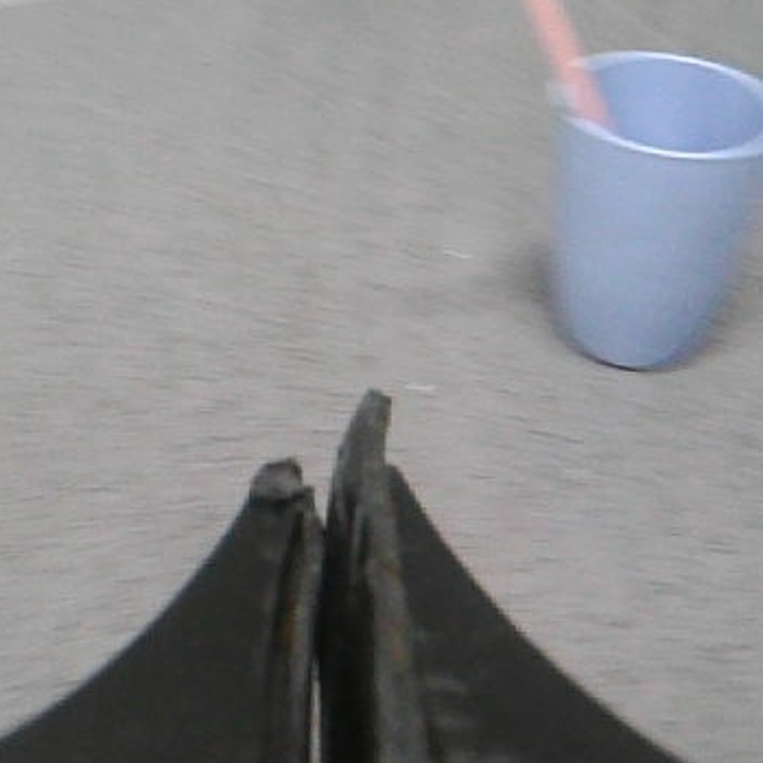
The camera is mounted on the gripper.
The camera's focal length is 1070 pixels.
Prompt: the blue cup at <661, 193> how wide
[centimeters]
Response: 7.1cm

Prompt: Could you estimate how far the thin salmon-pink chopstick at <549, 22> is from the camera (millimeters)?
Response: 346mm

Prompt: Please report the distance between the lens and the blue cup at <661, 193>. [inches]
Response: 14.4in

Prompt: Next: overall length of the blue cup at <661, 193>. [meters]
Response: 0.119m

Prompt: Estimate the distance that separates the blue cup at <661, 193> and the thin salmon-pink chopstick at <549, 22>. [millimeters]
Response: 70mm

